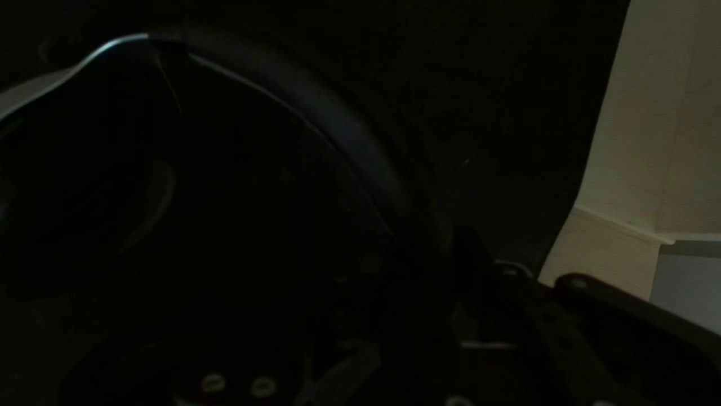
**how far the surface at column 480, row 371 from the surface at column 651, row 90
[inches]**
15.1 inches

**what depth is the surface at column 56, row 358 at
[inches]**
9.3 inches

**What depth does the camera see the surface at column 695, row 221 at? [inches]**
13.1 inches

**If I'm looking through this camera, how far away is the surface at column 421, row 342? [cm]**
8.7 centimetres

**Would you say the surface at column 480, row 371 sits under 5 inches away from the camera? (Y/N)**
Y

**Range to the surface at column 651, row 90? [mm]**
361 millimetres

